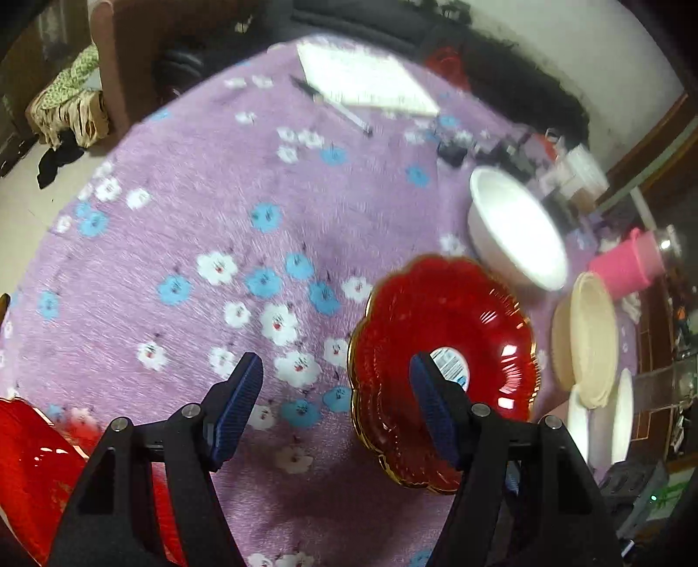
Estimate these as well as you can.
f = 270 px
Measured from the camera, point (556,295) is 0.234m away.
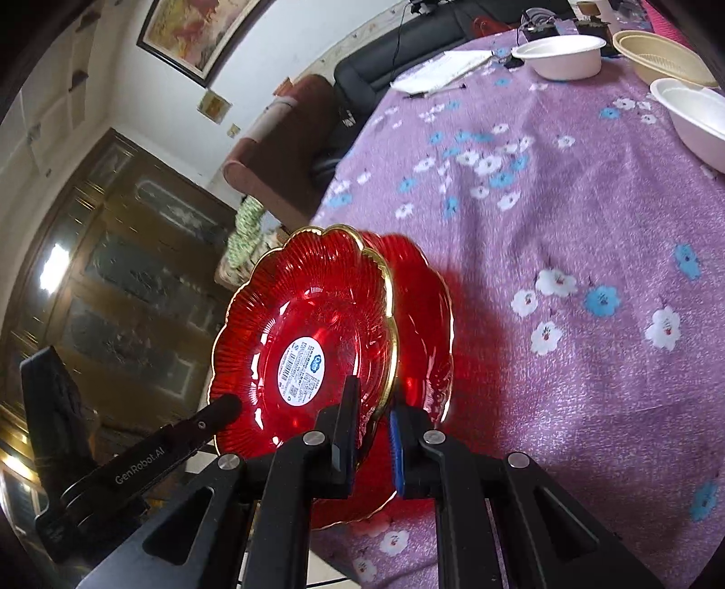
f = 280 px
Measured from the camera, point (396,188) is 0.278m away.
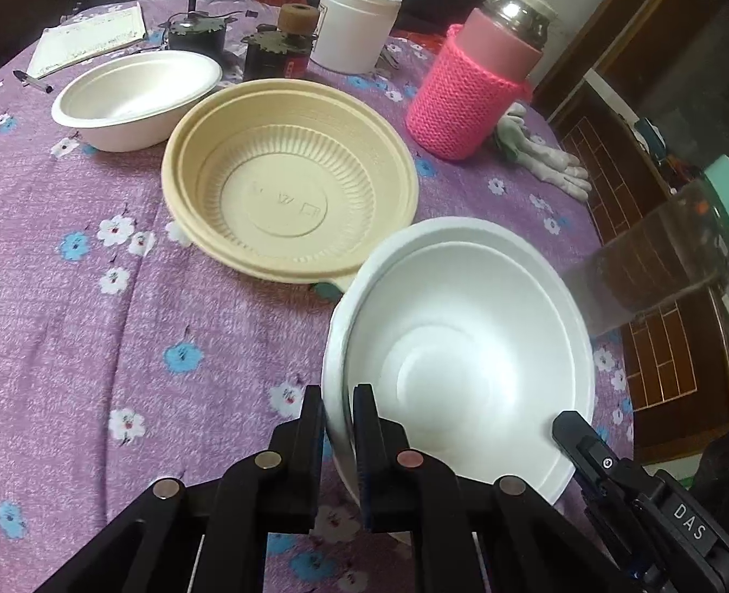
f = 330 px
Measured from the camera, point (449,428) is 0.165m away.
